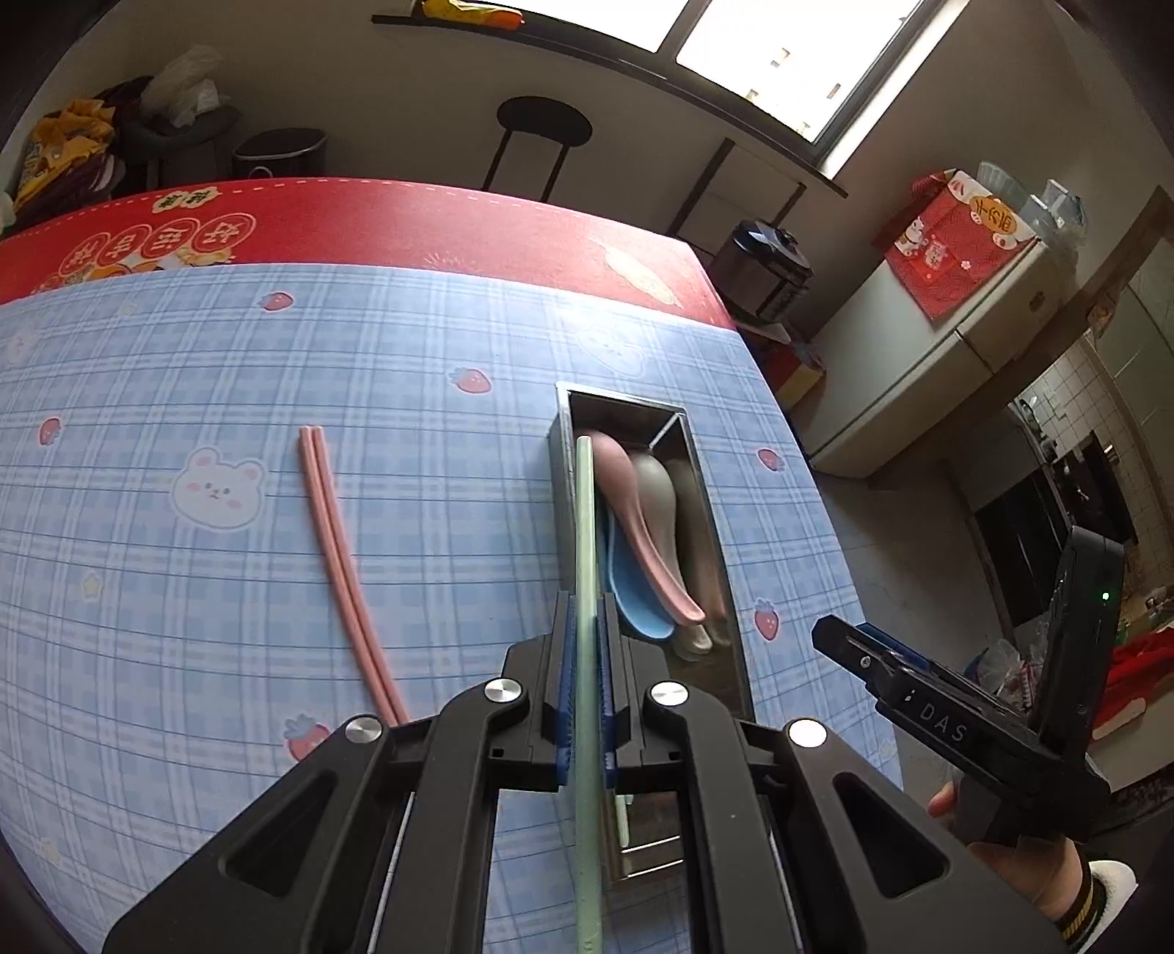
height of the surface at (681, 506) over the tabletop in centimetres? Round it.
Approx. 2 cm

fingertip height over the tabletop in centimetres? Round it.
Approx. 11 cm

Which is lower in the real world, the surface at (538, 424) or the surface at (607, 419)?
The surface at (538, 424)

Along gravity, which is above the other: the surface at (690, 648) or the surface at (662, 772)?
The surface at (662, 772)

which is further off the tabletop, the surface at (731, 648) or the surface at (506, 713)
The surface at (506, 713)

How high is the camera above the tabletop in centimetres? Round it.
Approx. 23 cm

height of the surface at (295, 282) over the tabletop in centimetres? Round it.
Approx. 0 cm

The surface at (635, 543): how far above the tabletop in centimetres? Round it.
Approx. 2 cm

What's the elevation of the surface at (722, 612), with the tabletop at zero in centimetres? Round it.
Approx. 4 cm

